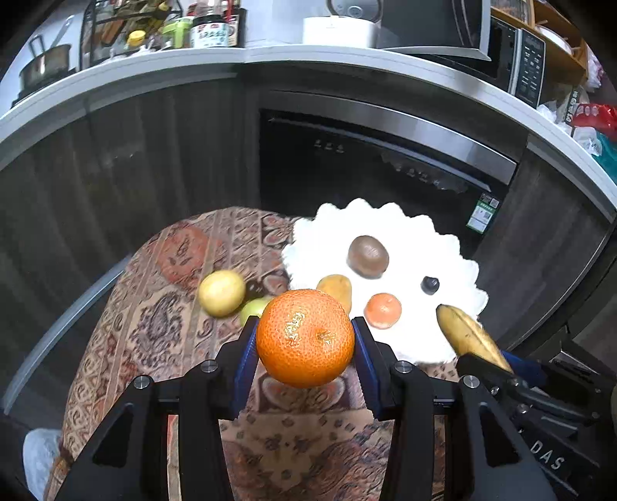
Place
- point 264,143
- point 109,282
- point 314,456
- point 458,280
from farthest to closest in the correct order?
point 264,143 > point 109,282 > point 458,280 > point 314,456

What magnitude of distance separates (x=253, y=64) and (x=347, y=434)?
711mm

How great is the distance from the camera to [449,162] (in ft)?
1.219

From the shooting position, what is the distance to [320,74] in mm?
381

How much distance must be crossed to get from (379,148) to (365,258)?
10.14 inches

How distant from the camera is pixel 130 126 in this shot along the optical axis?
286 millimetres

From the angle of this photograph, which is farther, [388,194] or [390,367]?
[388,194]

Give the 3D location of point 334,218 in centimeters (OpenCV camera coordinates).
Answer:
(4.7, -6.9, 37.0)

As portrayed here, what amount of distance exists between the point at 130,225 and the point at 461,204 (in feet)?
2.228

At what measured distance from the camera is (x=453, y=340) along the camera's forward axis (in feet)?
0.434

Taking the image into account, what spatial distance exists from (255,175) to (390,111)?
413 mm

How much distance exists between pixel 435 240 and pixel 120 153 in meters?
0.577

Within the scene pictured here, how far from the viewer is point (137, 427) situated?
0.043 meters

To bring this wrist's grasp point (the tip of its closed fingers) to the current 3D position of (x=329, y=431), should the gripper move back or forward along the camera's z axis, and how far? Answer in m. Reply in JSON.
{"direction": "forward", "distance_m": 0.067}

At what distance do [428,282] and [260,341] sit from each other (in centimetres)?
30.4

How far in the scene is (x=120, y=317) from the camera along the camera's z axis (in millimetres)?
257

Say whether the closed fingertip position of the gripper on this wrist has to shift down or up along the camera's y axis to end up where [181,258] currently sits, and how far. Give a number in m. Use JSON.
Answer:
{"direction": "up", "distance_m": 0.039}

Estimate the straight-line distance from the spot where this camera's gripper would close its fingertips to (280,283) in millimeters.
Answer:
210

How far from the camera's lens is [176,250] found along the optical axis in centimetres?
36.4

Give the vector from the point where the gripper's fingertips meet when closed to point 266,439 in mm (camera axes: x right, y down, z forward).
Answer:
(-39, 144, 56)

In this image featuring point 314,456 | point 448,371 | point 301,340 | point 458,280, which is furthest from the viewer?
point 458,280

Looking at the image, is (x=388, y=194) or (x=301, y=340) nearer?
(x=301, y=340)

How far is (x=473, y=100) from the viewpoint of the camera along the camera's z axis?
10.39 inches

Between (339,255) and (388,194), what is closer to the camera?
(339,255)

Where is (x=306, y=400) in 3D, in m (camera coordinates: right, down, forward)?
(0.001, 0.149, 0.222)

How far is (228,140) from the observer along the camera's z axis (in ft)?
1.726

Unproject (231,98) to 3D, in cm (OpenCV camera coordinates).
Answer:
(-18.1, -39.9, 45.9)
